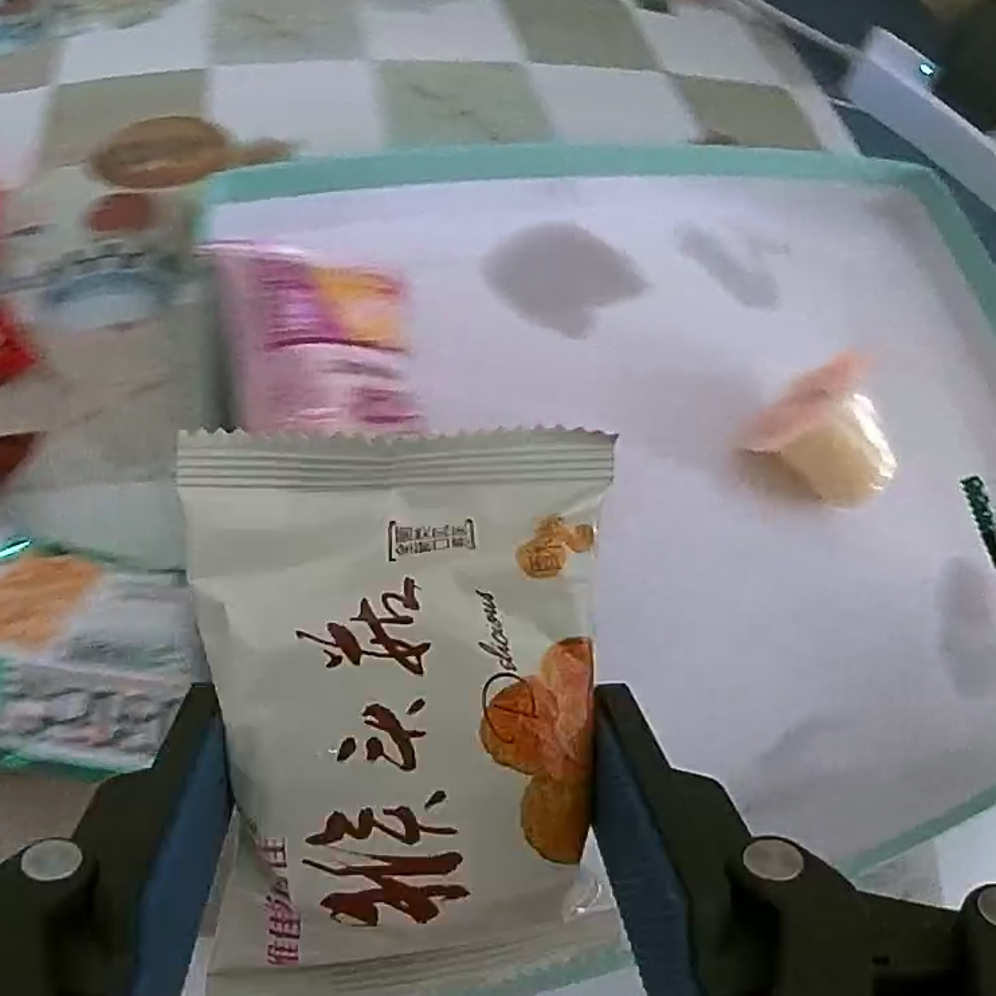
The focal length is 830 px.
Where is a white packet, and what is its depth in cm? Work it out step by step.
Position in the image: (393, 598)
Edge pixels: (224, 721), (590, 720)
Size in the image = √((590 - 224)² + (721 - 720)²) = 366 px
Physical size ≈ 4.6 cm
Depth = focal length × physical size / size in the image = 830 × 4.6 / 366 = 10.4 cm
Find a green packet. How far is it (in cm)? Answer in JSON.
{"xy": [73, 658], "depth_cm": 17.6}
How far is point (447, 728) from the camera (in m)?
0.096
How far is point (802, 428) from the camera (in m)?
0.216
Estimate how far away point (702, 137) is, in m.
0.307
